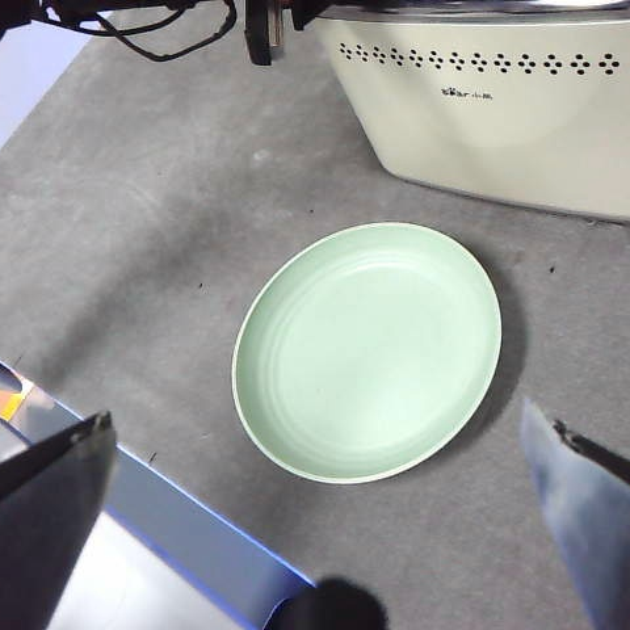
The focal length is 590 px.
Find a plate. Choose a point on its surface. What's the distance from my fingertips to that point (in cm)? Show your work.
Where the fingertips would meet: at (325, 427), depth ≈ 13.4 cm
Plate: at (368, 348), depth ≈ 42.9 cm
Forward = object depth − fingertip depth = 42.9 − 13.4 = 29.5 cm
Right of the fingertips ≈ 3.1 cm
Down from the fingertips ≈ 0.0 cm
Distance = √(forward² + right² + down²) = √(29.5² + 3.1² + 0.0²) = 29.7 cm
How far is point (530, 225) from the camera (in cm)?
42.9
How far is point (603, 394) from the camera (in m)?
0.355
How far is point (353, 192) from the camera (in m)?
0.517
